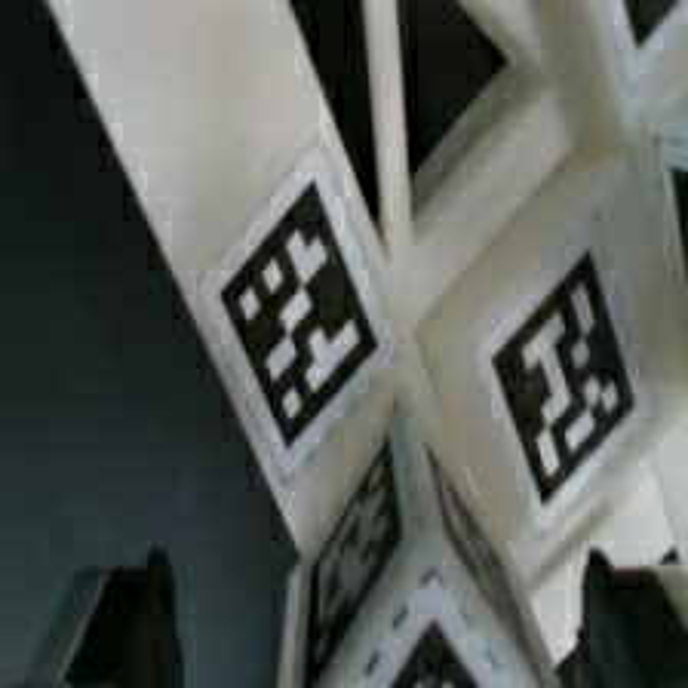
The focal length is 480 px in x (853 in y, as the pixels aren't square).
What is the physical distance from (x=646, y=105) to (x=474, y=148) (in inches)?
1.18

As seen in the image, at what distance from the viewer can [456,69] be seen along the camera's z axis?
0.175m

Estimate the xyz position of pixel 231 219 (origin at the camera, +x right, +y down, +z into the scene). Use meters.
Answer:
(-0.020, -0.011, 0.081)

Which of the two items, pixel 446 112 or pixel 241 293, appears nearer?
pixel 241 293

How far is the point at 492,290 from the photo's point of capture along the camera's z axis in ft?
0.291

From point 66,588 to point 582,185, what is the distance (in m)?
0.206

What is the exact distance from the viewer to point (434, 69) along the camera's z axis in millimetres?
174

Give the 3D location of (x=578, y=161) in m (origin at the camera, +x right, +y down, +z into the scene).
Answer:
(0.042, -0.018, 0.090)

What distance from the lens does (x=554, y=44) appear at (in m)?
0.088

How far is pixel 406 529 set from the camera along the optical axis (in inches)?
2.55

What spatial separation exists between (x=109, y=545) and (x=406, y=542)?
172 millimetres

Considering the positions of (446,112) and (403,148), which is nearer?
(403,148)

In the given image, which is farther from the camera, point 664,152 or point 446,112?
point 446,112

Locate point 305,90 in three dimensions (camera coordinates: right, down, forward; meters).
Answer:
(-0.007, -0.023, 0.079)

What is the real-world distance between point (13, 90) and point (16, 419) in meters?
0.069

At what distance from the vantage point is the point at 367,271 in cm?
8.5

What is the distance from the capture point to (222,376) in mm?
86

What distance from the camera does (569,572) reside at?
7.05 inches

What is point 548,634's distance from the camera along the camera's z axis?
0.600 ft

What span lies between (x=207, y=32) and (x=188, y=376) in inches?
4.83
